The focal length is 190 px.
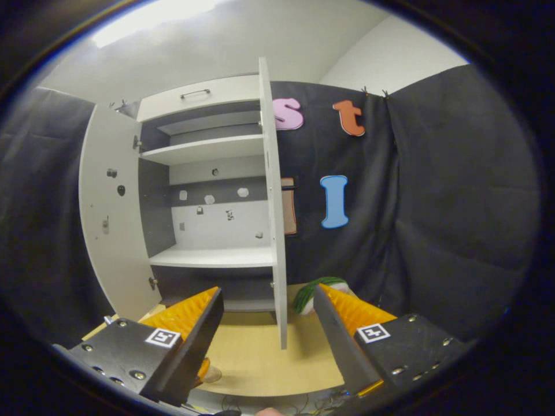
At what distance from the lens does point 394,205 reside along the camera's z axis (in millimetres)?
956

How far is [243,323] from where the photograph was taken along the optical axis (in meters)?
0.617

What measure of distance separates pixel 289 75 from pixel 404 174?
2126 mm

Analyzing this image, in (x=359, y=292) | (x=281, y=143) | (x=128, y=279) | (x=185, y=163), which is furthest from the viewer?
(x=359, y=292)

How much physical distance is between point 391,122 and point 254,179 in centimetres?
100.0

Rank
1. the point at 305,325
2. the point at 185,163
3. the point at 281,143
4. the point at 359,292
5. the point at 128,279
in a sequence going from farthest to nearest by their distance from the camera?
the point at 359,292, the point at 281,143, the point at 185,163, the point at 305,325, the point at 128,279

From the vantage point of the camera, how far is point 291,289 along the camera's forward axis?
933 mm

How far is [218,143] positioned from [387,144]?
0.952 m

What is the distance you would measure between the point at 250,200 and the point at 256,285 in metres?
0.448

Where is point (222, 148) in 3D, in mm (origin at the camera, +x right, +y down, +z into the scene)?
(-192, -244, 609)

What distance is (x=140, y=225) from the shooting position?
521 mm

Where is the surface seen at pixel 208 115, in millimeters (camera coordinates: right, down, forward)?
(-260, -413, 600)

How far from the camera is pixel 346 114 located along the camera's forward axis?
0.897m

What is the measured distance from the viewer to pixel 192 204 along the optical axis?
0.787m

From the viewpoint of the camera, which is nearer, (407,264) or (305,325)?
(305,325)

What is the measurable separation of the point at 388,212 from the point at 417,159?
399 mm

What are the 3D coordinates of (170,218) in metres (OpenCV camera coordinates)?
(-0.495, 0.054, 0.752)

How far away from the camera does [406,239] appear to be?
0.875 metres

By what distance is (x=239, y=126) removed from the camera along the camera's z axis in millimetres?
776

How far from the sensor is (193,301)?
0.108 metres

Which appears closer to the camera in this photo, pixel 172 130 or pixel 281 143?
pixel 172 130

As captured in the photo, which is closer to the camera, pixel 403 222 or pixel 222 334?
pixel 222 334

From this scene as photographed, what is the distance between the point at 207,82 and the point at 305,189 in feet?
2.347
